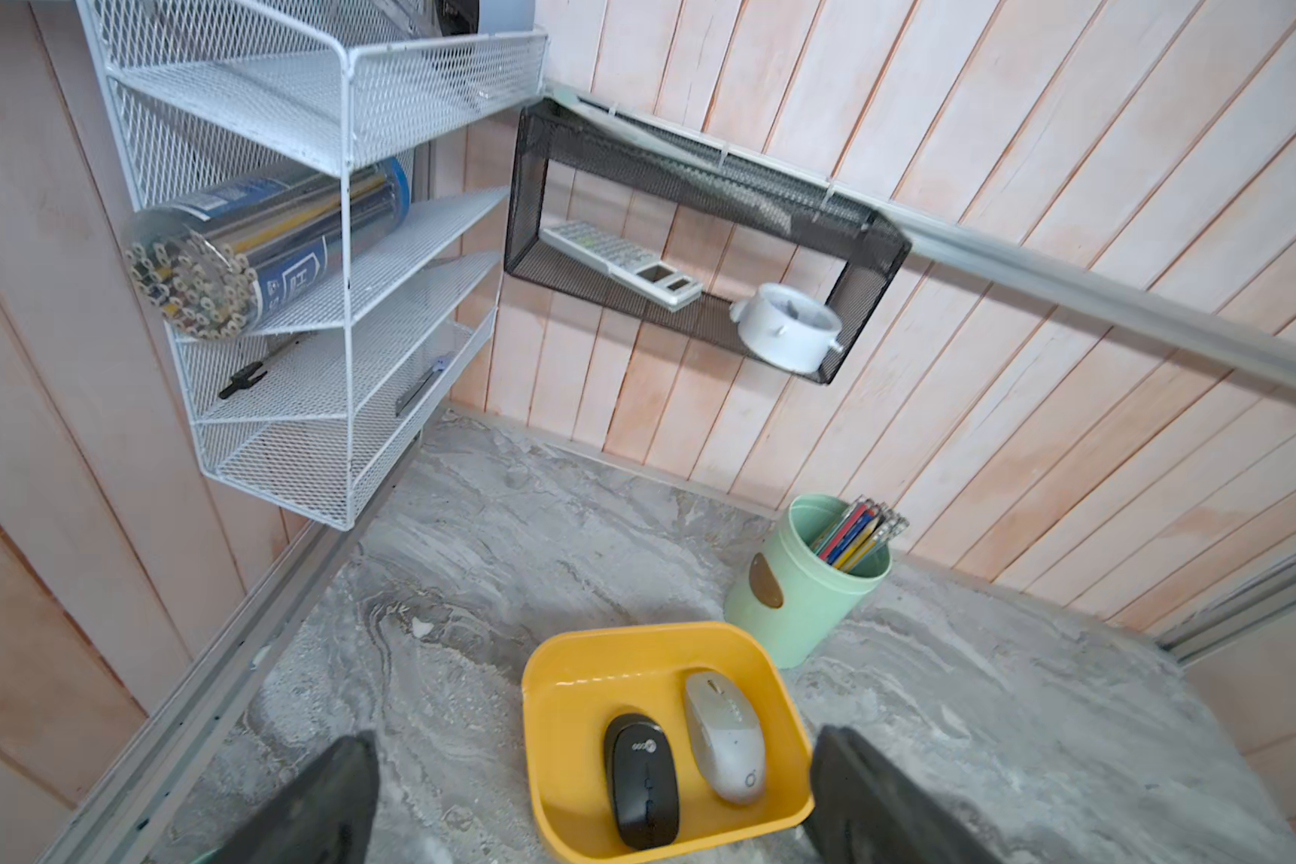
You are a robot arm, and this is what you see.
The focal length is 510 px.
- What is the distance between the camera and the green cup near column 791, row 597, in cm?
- 48.2 cm.
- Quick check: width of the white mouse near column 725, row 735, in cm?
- 6.2 cm.
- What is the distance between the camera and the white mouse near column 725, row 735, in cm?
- 43.4 cm.
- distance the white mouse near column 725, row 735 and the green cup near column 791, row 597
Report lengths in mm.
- 133 mm.
